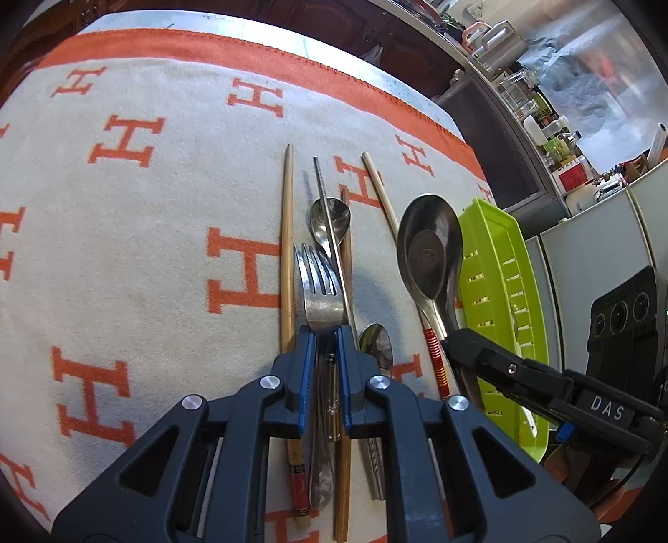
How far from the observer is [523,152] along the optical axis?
53.9 cm

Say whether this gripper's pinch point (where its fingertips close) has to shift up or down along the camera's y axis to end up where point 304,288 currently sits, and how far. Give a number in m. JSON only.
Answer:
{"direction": "up", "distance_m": 0.022}

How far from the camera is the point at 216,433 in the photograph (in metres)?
0.061

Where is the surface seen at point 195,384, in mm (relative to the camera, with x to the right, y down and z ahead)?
(-60, 55, 95)

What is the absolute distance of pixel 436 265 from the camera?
12.1 centimetres

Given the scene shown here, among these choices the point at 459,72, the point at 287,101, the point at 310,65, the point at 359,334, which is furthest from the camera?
the point at 459,72

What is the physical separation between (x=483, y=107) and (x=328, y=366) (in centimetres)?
95.8

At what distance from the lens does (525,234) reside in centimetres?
62.0

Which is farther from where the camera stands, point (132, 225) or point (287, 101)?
point (287, 101)

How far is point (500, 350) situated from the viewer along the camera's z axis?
4.20 inches

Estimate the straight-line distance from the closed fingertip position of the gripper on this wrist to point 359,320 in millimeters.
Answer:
26

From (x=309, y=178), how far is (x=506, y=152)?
762 mm

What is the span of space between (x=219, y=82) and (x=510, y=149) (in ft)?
2.621

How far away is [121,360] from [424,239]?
0.508 ft

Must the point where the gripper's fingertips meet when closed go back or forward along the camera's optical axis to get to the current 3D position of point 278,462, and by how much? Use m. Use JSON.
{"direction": "back", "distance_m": 0.033}

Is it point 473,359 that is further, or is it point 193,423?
point 473,359

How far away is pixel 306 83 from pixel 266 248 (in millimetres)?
185

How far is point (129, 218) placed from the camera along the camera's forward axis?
0.102 metres

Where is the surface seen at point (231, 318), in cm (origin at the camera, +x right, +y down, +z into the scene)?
(-4.6, 2.6, 11.4)

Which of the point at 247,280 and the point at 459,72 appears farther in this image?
the point at 459,72

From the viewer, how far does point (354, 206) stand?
0.178 m

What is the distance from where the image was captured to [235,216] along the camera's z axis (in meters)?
0.133

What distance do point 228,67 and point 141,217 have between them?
6.55 inches

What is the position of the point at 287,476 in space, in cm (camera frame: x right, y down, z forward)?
(-2.1, 11.0, 9.6)

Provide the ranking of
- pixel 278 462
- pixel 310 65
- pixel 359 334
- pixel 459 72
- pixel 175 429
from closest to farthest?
pixel 175 429
pixel 278 462
pixel 359 334
pixel 310 65
pixel 459 72

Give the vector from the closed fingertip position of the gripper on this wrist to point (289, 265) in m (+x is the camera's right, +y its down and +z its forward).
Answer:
(-0.020, -0.033, 0.005)

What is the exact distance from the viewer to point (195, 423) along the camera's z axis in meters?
0.055
